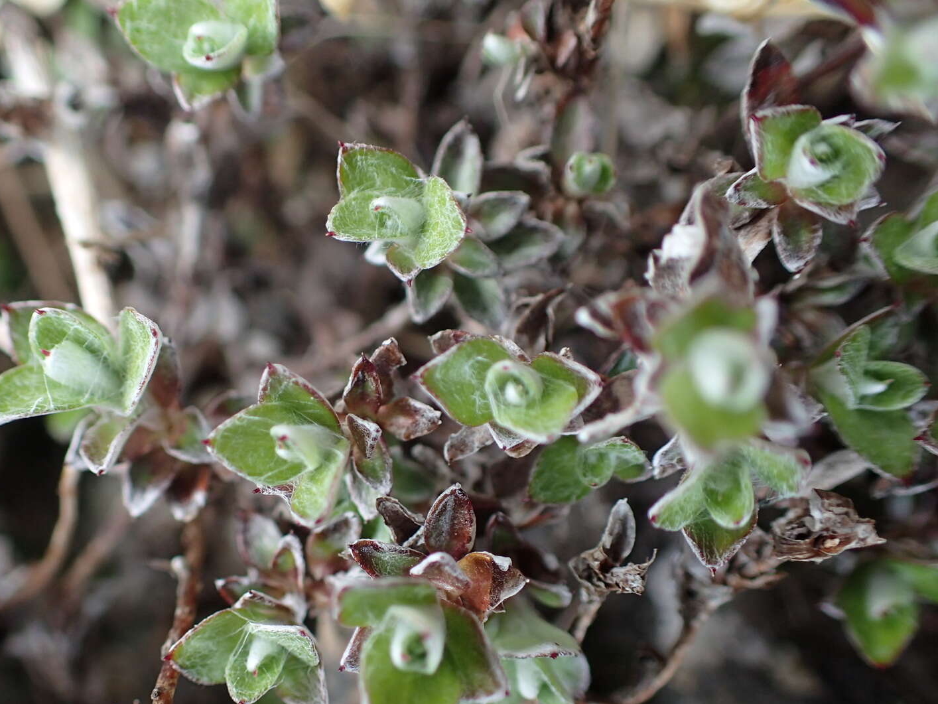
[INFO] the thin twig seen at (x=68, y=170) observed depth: 2.7 inches
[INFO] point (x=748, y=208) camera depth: 1.9 inches
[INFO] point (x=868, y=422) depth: 2.0 inches
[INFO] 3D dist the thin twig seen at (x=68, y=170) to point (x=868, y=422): 1.9 inches
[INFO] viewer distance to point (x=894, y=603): 2.2 inches
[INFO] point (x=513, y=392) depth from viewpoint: 1.8 inches
